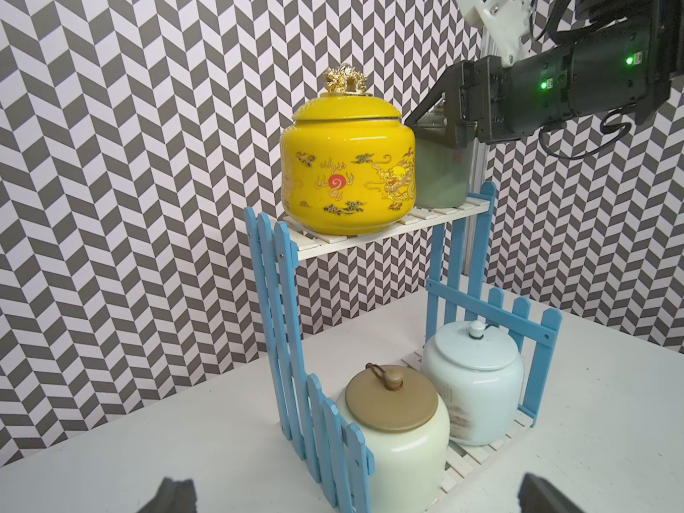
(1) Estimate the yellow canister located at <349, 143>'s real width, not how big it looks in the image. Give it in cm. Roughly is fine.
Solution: 12 centimeters.
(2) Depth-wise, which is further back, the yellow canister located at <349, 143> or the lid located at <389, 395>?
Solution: The lid.
